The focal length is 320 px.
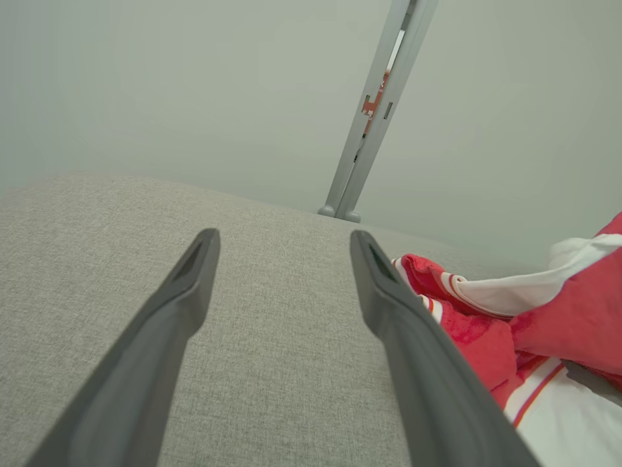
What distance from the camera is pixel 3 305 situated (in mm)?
191

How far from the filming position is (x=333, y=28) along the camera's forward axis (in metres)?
0.578

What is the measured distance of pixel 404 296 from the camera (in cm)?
7.9

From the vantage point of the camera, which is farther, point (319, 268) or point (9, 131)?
point (9, 131)

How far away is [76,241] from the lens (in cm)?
26.2

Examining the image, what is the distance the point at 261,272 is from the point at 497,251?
0.792 meters

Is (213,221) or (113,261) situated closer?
(113,261)

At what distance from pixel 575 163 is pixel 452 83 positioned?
0.364 metres

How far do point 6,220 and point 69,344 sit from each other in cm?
18.0

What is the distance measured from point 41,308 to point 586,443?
1.306 feet

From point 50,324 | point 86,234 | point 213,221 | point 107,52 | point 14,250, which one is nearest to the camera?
point 50,324

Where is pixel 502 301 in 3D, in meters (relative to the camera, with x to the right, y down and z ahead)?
(0.147, 0.052, 0.258)

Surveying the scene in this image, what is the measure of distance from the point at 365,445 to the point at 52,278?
0.250m

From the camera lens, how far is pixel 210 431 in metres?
0.172

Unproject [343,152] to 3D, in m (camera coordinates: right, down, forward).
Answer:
(0.072, -0.181, 0.708)

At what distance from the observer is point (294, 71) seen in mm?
610

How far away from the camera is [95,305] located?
0.699 feet

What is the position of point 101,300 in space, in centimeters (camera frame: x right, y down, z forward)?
(-15.5, 5.0, 21.8)

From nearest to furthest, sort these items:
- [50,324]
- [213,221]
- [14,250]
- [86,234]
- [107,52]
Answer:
1. [50,324]
2. [14,250]
3. [86,234]
4. [213,221]
5. [107,52]

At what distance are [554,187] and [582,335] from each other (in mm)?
678

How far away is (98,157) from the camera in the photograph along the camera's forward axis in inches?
26.26

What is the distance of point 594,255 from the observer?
0.235 meters

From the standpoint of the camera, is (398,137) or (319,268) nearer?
(319,268)
